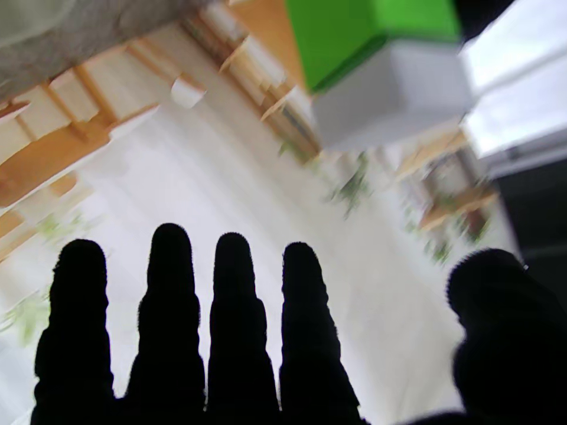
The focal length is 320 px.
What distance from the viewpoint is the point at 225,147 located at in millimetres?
518

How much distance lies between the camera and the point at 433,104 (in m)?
0.144

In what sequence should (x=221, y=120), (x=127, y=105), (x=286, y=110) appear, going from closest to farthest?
(x=127, y=105)
(x=221, y=120)
(x=286, y=110)

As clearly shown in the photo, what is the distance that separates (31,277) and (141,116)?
10.56 inches

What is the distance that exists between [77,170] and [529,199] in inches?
86.86

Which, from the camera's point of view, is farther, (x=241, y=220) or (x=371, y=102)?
(x=241, y=220)

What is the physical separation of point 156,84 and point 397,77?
463 mm

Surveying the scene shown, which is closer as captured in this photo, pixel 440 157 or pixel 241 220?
pixel 241 220

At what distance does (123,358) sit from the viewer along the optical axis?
384 millimetres

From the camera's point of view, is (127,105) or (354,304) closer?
(127,105)

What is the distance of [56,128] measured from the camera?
417 mm

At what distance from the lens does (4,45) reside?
23.5cm

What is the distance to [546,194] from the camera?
187.4 centimetres

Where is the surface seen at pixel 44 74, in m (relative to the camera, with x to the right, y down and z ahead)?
(-0.328, -0.191, 0.405)

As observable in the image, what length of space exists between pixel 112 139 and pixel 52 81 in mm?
120

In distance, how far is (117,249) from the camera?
0.409 meters

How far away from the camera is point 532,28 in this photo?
1.444 meters

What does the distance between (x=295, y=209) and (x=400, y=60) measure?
41.2 centimetres

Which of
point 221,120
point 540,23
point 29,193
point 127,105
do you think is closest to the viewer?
point 29,193

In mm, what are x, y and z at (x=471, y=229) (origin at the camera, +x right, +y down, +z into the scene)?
(497, 47, 922)

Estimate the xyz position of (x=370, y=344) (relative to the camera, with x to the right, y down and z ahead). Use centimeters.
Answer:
(14.6, 22.4, 56.6)

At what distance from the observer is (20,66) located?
353mm

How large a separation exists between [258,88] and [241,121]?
3.27 inches
